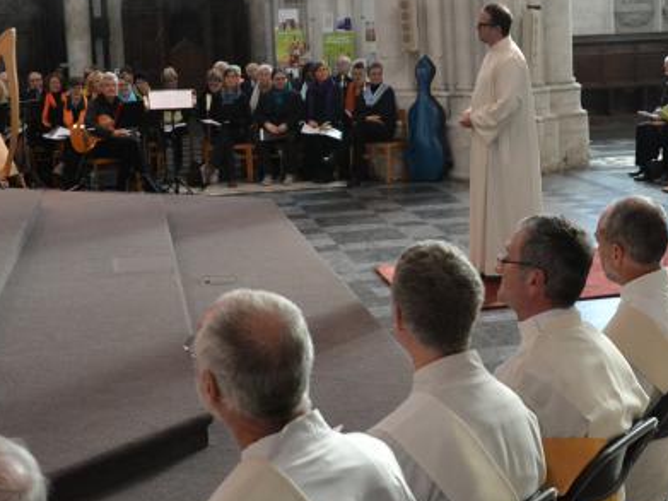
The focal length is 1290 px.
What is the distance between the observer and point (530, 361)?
11.4ft

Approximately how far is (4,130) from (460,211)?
479 cm

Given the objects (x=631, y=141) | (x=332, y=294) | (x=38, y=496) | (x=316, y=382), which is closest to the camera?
(x=38, y=496)

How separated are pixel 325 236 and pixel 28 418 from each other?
18.9 feet

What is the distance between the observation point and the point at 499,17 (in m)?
7.84

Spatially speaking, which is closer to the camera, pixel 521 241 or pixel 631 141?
pixel 521 241

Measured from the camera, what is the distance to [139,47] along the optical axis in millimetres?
23138

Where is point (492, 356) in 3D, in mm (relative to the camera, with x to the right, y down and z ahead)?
(807, 536, 6548)

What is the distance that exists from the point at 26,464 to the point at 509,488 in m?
1.22

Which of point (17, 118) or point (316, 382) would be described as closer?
point (316, 382)

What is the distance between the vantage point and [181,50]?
23310mm

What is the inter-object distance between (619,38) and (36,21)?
1026 centimetres

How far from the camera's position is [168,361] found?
5.70 metres

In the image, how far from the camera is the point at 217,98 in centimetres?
1436

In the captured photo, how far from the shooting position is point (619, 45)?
2113 cm

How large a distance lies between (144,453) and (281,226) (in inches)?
217

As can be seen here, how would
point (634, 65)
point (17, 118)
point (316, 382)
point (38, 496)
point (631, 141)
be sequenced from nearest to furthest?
point (38, 496), point (316, 382), point (17, 118), point (631, 141), point (634, 65)

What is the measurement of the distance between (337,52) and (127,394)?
10.6 m

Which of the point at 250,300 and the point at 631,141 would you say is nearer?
the point at 250,300

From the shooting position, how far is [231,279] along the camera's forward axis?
8.03 m

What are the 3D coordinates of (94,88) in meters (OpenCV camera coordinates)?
(-2.50, -1.71, 13.66)

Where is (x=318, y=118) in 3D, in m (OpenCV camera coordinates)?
(-0.17, -1.46, 14.27)

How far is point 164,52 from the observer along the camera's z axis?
23254 mm
